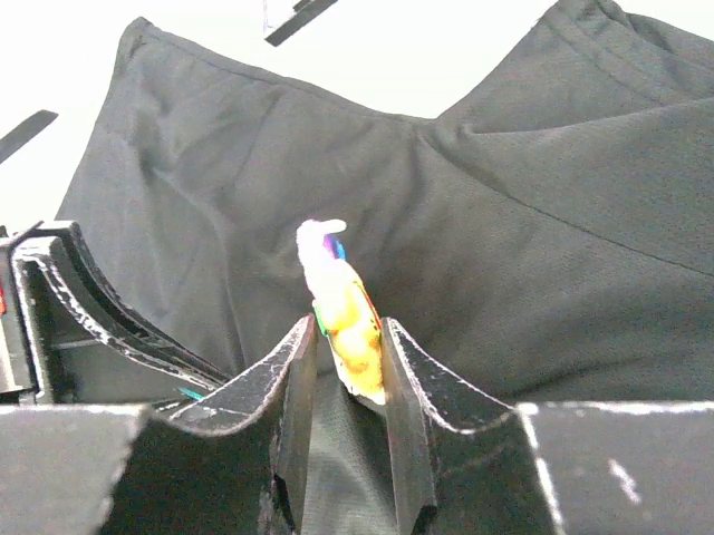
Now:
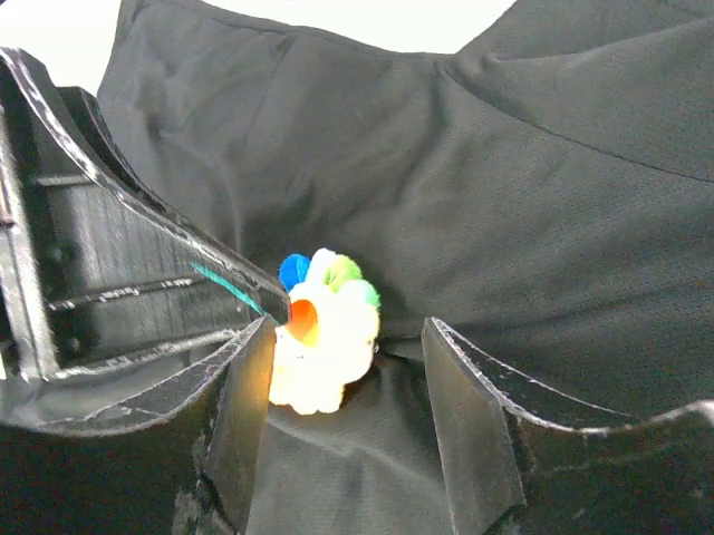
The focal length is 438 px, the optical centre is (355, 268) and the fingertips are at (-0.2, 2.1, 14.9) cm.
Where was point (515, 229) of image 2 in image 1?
[489, 295]
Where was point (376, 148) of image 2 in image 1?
[358, 207]
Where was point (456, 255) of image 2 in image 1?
[434, 319]
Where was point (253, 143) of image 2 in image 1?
[242, 189]
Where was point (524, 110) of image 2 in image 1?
[497, 181]
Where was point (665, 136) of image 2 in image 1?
[629, 215]
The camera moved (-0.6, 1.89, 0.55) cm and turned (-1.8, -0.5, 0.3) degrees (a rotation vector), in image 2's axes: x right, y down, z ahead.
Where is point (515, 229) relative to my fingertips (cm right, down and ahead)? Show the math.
Match in image 1: (489, 295)
Lens distortion: small
Corrected for the turn = (489, 295) rotated by (1.8, 0.5, -0.3) degrees = (493, 281)
Shift in y = 281 − 229 = 52 px
Pixels from centre = 281 − 268 = 13 px
Depth = (focal length × move down − pixels from centre × move ahead) / shift = (438 × 1.89 − 13 × 0.55) / 52 = (827.82 − 7.15) / 52 = 820.67 / 52 = 15.8 cm
Right of the camera = (x − centre x) × depth / focal length = (515 − 355) × 15.8 / 438 = 5.8 cm
Down from the camera = (y − centre y) × depth / focal length = (229 − 268) × 15.8 / 438 = -1.4 cm
From the fingertips = (right, down, depth) − fingertips = (5.8, -1.4, 15.8) − (-0.2, 2.1, 14.9) = (6.0, -3.5, 0.9) cm
Between the fingers? no
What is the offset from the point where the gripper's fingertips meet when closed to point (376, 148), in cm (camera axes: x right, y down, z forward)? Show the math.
Match in image 1: (358, 207)
Lens distortion: small
Corrected for the turn = (358, 207) rotated by (1.8, 0.5, -0.3) degrees = (361, 193)
Shift in y = 193 − 148 = 45 px
Pixels from centre = 193 − 268 = -75 px
Depth = (focal length × move down − pixels from centre × move ahead) / shift = (438 × 1.89 − (-75) × 0.55) / 45 = (827.82 − (-41.25)) / 45 = 869.07 / 45 = 19.3 cm
Right of the camera = (x − centre x) × depth / focal length = (376 − 355) × 19.3 / 438 = 0.9 cm
Down from the camera = (y − centre y) × depth / focal length = (148 − 268) × 19.3 / 438 = -5.3 cm
From the fingertips = (right, down, depth) − fingertips = (0.9, -5.3, 19.3) − (-0.2, 2.1, 14.9) = (1.1, -7.4, 4.4) cm
Between the fingers? no
